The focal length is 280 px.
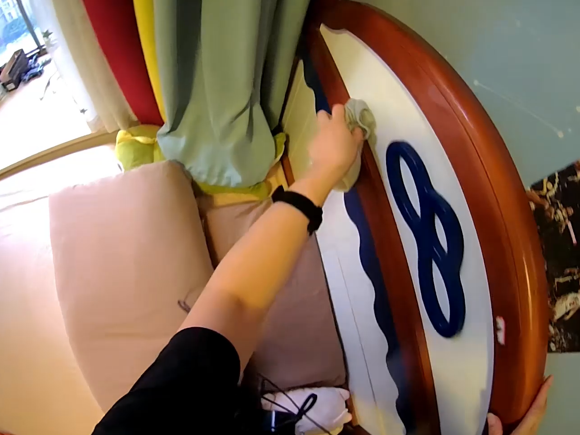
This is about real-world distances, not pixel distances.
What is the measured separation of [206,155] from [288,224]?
52.9cm

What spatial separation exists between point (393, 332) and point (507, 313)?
0.270 meters

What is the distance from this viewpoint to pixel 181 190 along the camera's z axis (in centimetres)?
70.8

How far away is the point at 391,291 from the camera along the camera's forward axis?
0.442 m

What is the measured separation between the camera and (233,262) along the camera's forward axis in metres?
0.299

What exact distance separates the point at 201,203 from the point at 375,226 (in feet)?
1.954

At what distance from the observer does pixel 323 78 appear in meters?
0.558

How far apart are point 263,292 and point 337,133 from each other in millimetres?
259

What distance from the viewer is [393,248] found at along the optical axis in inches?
17.01

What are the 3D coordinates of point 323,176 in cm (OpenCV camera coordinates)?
(4.7, -5.7, 37.9)

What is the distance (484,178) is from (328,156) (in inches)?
8.79

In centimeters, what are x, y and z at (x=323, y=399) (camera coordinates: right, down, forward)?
(9.3, 55.7, 71.0)

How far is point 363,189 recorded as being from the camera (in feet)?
1.569

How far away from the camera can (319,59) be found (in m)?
0.552

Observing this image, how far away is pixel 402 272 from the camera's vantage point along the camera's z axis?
417 mm

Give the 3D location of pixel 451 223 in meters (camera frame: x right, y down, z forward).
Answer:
(0.200, 0.009, 0.302)

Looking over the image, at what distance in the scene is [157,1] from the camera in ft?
1.149

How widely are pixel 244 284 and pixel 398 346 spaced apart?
32.8cm
